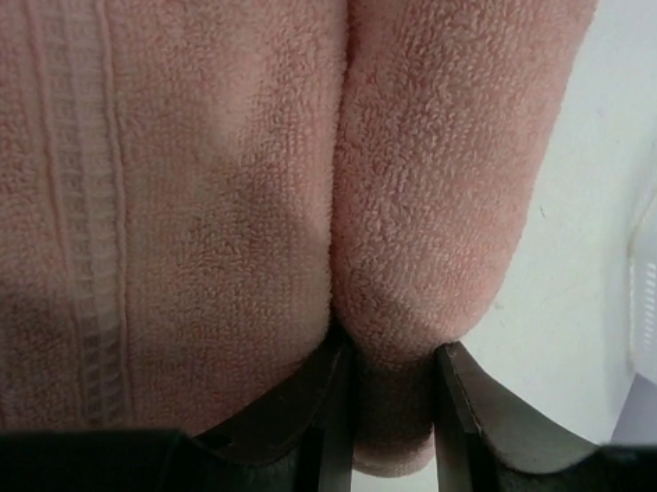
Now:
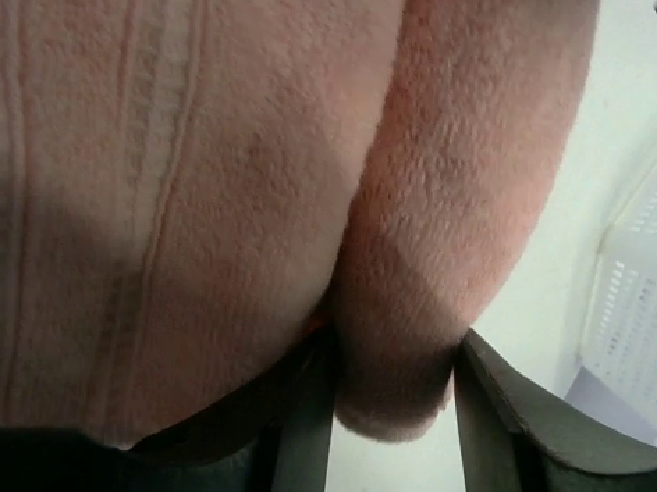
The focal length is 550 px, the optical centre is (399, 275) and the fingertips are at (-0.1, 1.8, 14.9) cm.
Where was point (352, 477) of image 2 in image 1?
out of view
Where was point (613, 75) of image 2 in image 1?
[602, 86]
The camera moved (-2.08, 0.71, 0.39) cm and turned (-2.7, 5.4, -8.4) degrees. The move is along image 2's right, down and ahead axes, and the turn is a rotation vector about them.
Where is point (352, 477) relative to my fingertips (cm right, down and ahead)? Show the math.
Match in image 1: out of view, so can't triangulate
Depth ~ 24.7 cm
Right of the camera = (x - centre x) * depth / focal length = (352 - 399) * 24.7 / 550 = -2.1 cm
Down from the camera = (y - centre y) * depth / focal length = (477 - 275) * 24.7 / 550 = 9.1 cm
Offset = (right, down, depth) - fingertips = (-2.1, 9.1, 24.7) - (-0.1, 1.8, 14.9) = (-2.0, 7.3, 9.8) cm
Between the fingers? no
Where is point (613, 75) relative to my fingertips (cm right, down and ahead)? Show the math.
Match in image 1: (602, 86)
Lens distortion: small
Without the rotation = (602, 86) rotated by (2.7, -5.4, 8.4) degrees = (574, 91)
Shift in x = 574 - 613 = -39 px
Pixels from centre = 574 - 399 = 175 px
Depth = (focal length * move right - pixels from centre * move ahead) / shift = (550 * (-2.08) - 175 * 0.39) / (-39) = (-1144 - 68.25) / (-39) = -1212.25 / (-39) = 31.1 cm
Right of the camera ~ 12.2 cm
Down from the camera ~ -11.4 cm
Offset = (right, down, depth) - fingertips = (12.2, -11.4, 31.1) - (-0.1, 1.8, 14.9) = (12.3, -13.2, 16.2) cm
Between the fingers? no
